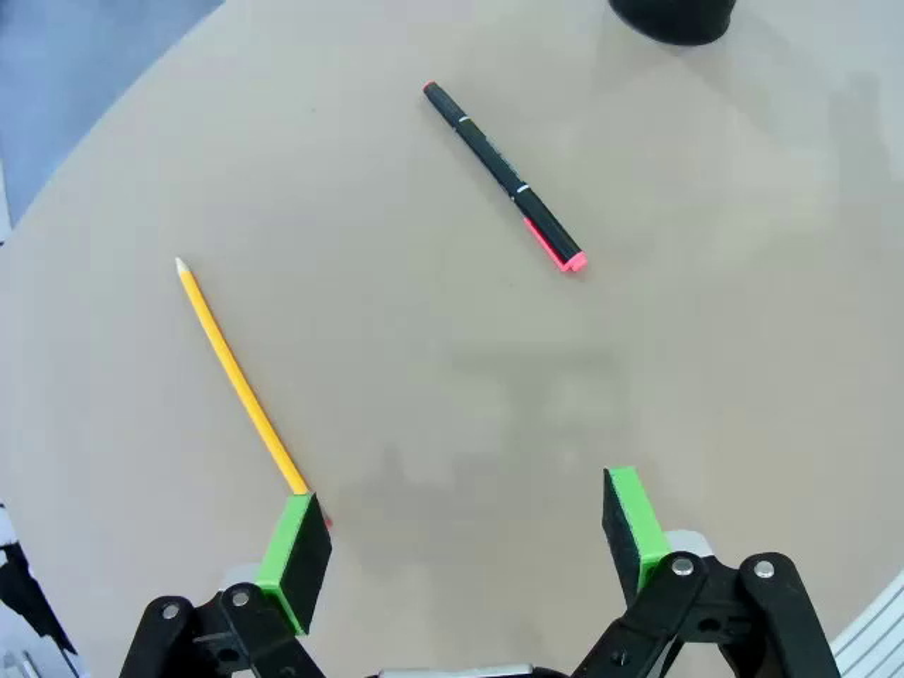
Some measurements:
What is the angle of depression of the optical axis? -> Roughly 79 deg.
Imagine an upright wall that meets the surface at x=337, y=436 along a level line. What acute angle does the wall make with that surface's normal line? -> Roughly 0 deg.
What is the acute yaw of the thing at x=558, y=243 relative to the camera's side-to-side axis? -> Roughly 55 deg.
